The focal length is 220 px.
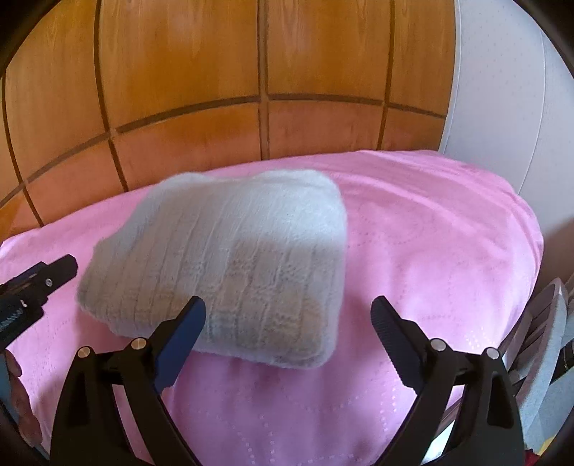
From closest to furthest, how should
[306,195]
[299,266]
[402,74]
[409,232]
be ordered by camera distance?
[299,266], [306,195], [409,232], [402,74]

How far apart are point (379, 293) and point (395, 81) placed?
0.59m

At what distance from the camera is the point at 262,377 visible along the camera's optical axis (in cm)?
15.1

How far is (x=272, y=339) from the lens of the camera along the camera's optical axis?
11.5cm

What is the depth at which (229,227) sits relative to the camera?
16.2 cm

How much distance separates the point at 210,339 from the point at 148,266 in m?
0.07

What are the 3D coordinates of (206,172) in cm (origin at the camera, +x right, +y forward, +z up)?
(-18.2, 47.2, 15.1)

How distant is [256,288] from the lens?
0.13 m

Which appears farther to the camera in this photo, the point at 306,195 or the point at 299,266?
the point at 306,195

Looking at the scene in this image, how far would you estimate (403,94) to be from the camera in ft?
1.59

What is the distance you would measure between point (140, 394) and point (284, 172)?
251mm

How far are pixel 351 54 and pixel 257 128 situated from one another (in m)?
0.30

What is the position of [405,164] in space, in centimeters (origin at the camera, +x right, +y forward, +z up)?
(31.3, 49.6, 19.4)

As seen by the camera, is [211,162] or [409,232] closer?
[409,232]

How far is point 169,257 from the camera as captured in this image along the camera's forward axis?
14.5cm

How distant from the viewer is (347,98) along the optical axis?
1.521 ft

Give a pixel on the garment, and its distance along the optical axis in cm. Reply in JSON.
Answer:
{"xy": [229, 265], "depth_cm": 14.0}

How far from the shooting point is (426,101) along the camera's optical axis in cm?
51.5
